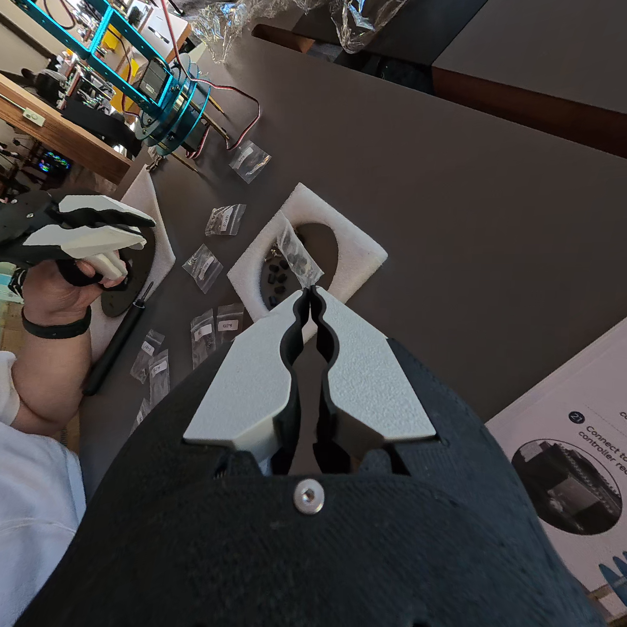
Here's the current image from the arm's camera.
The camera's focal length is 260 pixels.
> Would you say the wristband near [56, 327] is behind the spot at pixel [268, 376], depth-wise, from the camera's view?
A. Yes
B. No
A
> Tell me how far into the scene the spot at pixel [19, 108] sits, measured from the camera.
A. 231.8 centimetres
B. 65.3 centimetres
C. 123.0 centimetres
A
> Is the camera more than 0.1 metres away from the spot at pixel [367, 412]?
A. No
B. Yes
A
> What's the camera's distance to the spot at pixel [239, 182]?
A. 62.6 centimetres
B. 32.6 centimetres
B
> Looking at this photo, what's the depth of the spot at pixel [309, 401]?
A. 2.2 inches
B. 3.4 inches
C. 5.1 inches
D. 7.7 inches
D
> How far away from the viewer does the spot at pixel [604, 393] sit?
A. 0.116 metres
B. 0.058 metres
A
